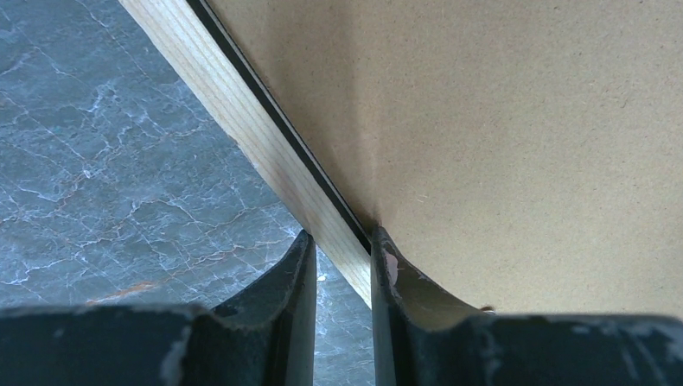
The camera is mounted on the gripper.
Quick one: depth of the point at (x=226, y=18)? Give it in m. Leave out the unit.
0.110

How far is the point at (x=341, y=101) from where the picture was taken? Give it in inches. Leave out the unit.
4.9

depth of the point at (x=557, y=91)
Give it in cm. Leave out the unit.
12.4

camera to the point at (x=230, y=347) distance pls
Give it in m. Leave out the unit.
0.032

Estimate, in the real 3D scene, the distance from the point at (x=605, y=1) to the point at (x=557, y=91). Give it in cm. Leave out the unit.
2.8

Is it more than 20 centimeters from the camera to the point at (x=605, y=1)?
No

